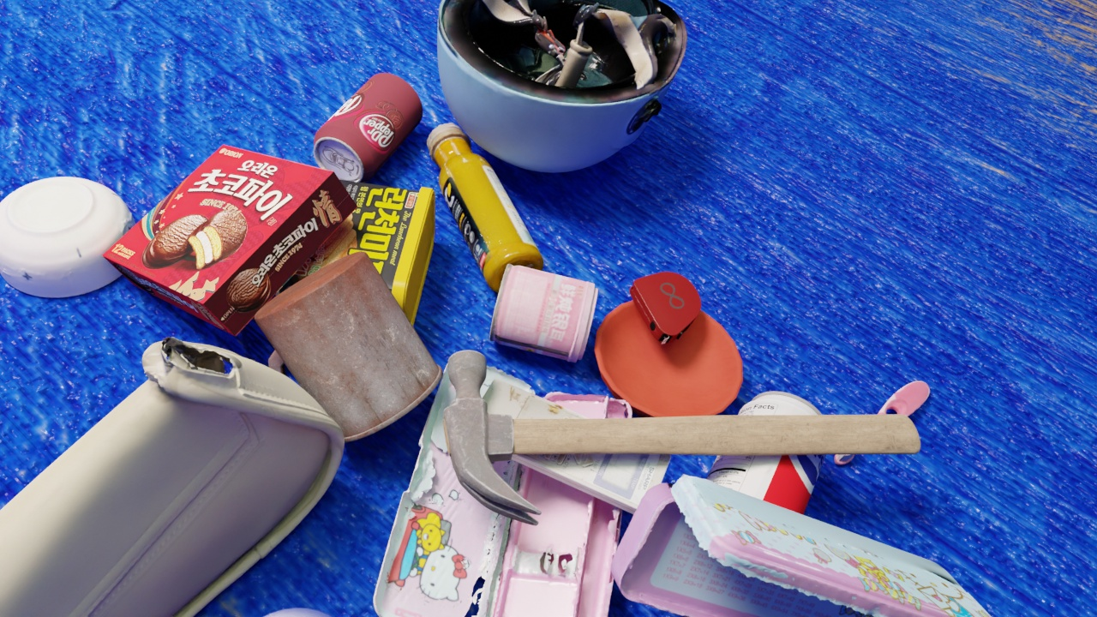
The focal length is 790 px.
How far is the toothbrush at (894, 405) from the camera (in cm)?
65.8
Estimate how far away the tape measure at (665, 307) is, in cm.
64.8
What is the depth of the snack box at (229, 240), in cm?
60.5
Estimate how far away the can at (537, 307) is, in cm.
63.9
